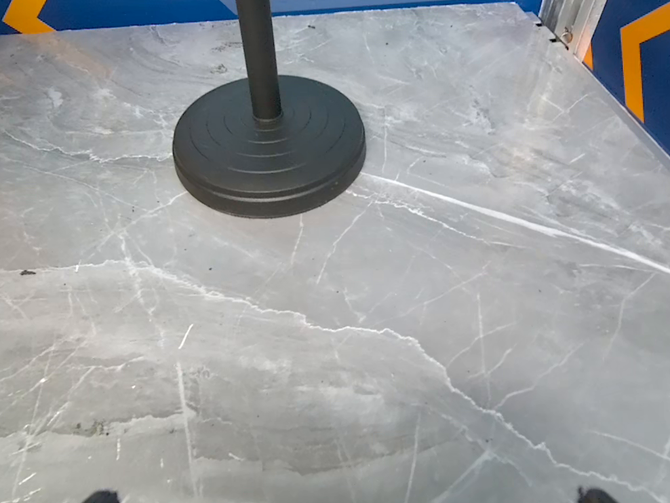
Q: Find the distance between the point at (28, 456) and the camera.
A: 6.8 in
Q: Find the distance between the point at (67, 237) and the point at (88, 208).
A: 0.8 in
Q: Let me know the depth of the point at (88, 208).
A: 10.0 in
